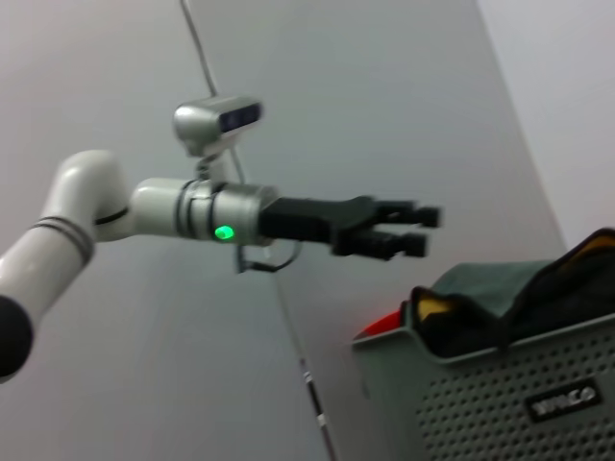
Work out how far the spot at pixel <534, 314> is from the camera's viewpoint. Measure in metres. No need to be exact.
The spot at pixel <534, 314> sits about 0.50 metres away.

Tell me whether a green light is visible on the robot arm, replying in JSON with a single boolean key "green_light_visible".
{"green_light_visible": true}

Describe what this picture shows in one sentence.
A white robot arm with a black gripper and a mounted camera reaches toward a grey perforated basket filled with dark and colored fabric-like items, against a plain pale background.

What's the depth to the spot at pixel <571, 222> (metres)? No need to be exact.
I'd estimate 0.81 metres.

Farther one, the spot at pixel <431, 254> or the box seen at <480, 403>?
Farther: the spot at pixel <431, 254>

